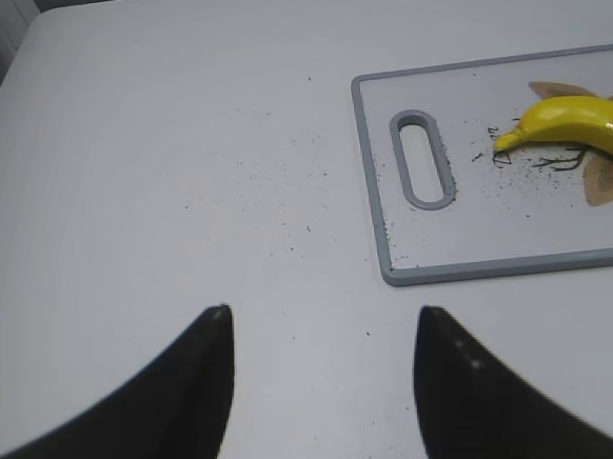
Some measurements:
Input: hey which is further back, the spot at pixel <486, 78> or the spot at pixel <589, 221>
Output: spot at pixel <486, 78>
Input: hey which is further back, the spot at pixel <592, 450> or the spot at pixel <494, 237>
Output: spot at pixel <494, 237>
Input: hey which is further back, the spot at pixel <417, 318> or the spot at pixel <293, 88>
Output: spot at pixel <293, 88>
Input: Estimate how far the spot at pixel <486, 78> lies from the spot at pixel <417, 318> in the physical scene. I need it in inches.
Output: 9.8
Input: Can you tell how far the spot at pixel <179, 430> is from the camera? I need it in inches.
Output: 3.2
